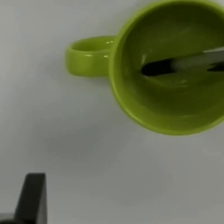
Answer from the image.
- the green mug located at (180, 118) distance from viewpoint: 28.0 cm
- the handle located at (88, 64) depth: 27.1 cm
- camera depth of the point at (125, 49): 31.8 cm
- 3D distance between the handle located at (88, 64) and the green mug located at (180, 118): 7.1 cm
